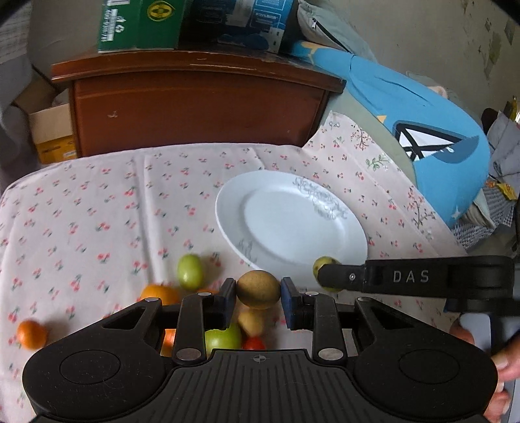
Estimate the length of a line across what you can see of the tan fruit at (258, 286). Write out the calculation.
Actual size: about 2.4 cm
Edge pixels: (258, 270), (258, 309)
Size in the image = 309 - 270 = 39 px
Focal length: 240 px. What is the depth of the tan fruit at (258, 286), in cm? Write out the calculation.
Depth = focal length * actual size / size in the image = 240 * 2.4 / 39 = 14.8 cm
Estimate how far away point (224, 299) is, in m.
0.112
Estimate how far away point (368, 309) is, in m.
0.085
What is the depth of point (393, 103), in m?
0.312
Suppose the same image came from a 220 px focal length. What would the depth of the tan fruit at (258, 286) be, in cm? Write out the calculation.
Depth = focal length * actual size / size in the image = 220 * 2.4 / 39 = 13.5 cm
